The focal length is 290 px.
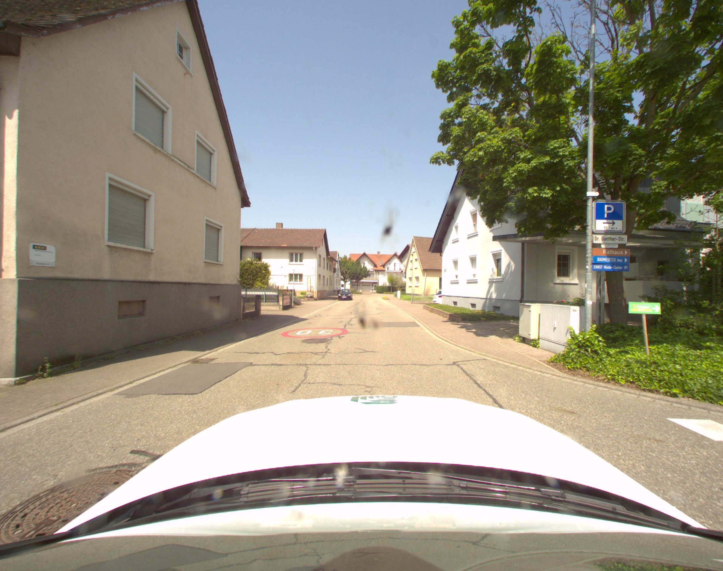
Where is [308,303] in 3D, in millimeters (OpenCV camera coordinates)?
(-5010, 1695, 28006)

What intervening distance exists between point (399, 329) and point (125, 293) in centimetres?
789

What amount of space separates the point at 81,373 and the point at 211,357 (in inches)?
87.5

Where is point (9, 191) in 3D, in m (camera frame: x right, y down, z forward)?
(-5.64, -1.48, 4.82)

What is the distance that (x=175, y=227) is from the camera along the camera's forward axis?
28.4 feet

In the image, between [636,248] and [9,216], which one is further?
[636,248]

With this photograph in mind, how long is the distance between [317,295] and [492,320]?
24580 mm

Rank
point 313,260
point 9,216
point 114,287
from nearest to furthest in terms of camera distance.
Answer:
1. point 9,216
2. point 114,287
3. point 313,260

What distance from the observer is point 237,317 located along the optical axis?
12.8 metres

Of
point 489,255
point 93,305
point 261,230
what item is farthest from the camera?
point 261,230

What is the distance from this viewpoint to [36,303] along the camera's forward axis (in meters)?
4.97

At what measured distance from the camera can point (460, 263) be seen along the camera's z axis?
1841cm

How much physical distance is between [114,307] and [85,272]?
0.92 meters

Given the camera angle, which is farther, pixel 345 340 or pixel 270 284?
pixel 270 284

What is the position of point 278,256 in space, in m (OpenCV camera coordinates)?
(-9.86, -3.43, 34.77)

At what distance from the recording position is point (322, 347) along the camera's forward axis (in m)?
7.55

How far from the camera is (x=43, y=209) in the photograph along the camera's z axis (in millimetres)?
5135

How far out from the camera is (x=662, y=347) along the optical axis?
18.6 ft

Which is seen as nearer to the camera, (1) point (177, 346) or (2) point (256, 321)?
(1) point (177, 346)

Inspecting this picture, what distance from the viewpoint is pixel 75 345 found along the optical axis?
5.61 meters

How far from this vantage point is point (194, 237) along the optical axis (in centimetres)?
953

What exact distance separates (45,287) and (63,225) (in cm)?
118

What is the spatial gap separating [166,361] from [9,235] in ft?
10.6
